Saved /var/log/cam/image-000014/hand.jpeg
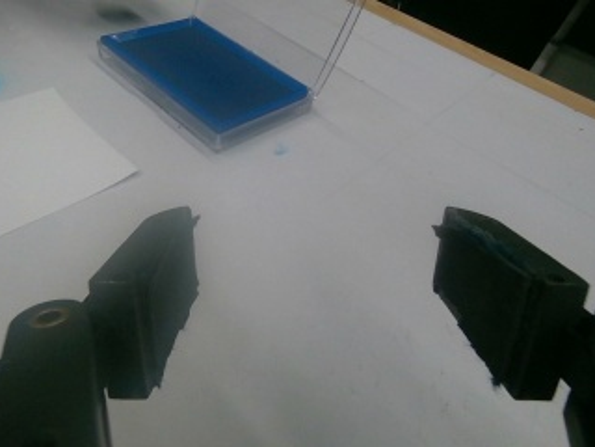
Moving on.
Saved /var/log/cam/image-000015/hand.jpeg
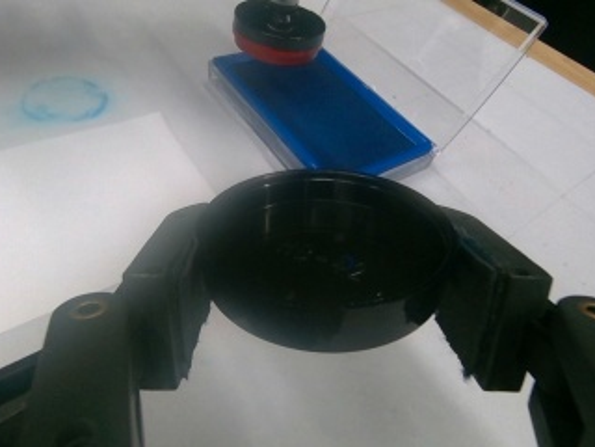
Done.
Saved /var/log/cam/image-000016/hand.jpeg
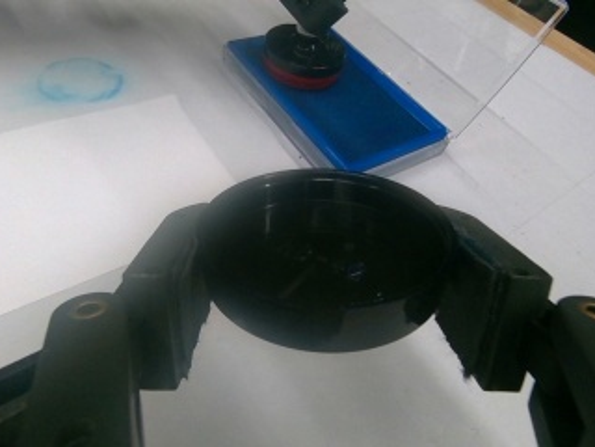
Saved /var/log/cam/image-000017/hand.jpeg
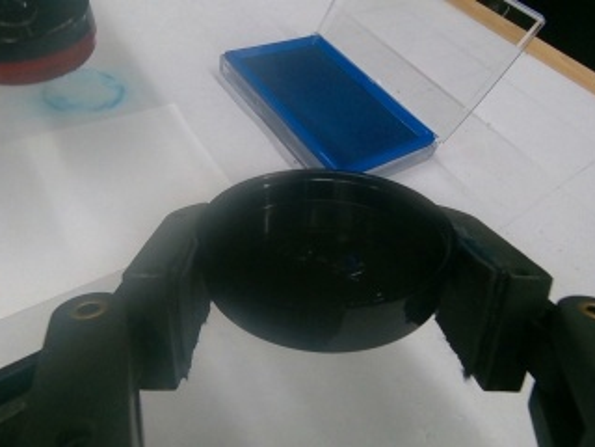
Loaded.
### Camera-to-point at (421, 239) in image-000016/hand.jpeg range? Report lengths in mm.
101

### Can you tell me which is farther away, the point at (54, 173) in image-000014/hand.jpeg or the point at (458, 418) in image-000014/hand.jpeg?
point at (54, 173) in image-000014/hand.jpeg

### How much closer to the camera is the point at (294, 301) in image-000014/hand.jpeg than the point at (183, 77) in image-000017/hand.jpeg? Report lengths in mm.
94

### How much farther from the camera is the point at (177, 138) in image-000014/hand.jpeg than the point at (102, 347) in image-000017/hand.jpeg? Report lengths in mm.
188

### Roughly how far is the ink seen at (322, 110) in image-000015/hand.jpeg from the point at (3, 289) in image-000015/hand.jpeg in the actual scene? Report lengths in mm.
195

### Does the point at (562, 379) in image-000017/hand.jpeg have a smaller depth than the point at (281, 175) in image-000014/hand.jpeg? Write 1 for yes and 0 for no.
1

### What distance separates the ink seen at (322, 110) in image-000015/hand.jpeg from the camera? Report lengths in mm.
257

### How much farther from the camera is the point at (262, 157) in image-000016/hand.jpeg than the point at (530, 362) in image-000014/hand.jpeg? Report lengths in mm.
160

